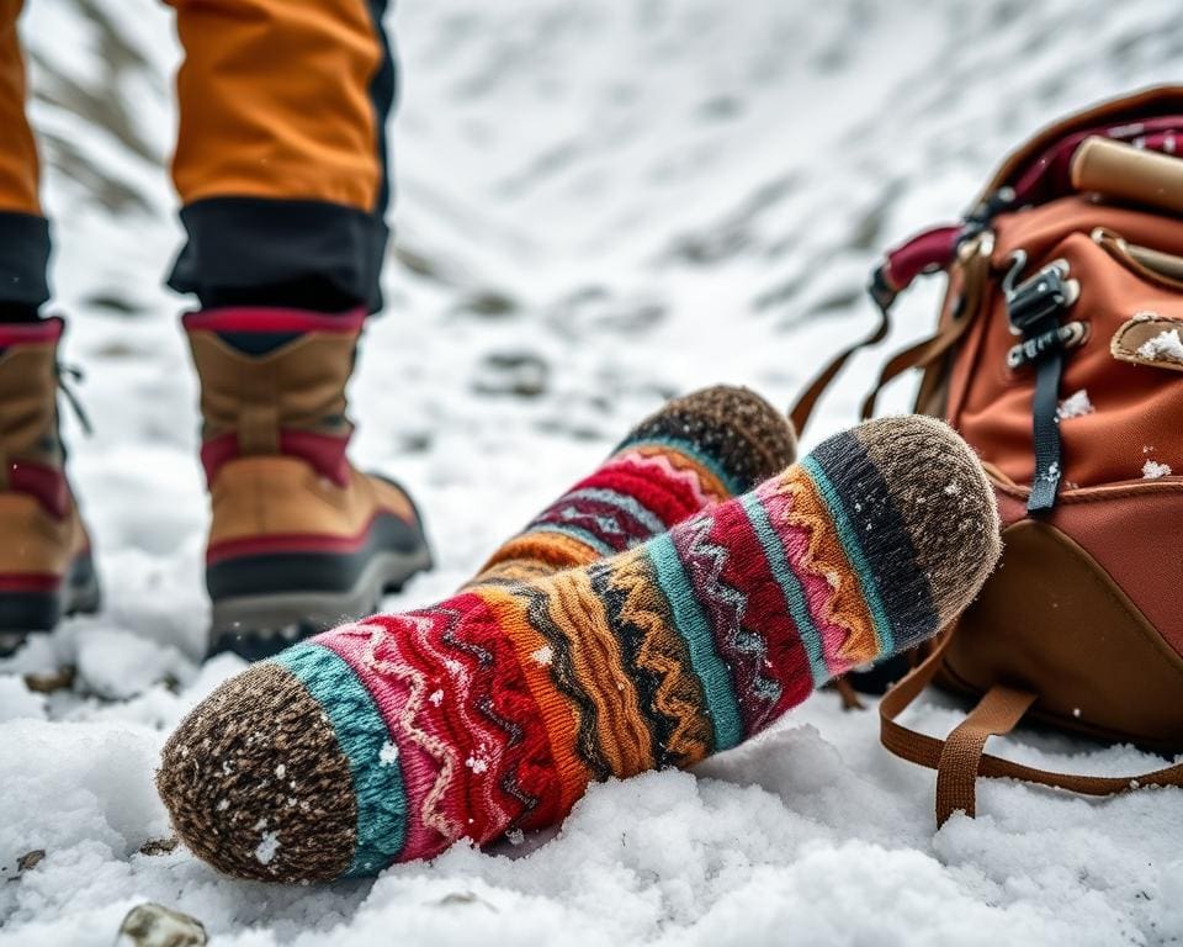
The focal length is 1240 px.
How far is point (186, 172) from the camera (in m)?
0.708
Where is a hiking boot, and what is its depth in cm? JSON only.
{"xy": [291, 481], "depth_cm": 72.4}
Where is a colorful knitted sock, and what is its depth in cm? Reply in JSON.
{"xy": [583, 670], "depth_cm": 50.9}
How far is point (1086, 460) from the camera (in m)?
0.560
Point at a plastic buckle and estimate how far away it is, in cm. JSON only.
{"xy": [1038, 296], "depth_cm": 61.9}
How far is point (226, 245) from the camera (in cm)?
69.3
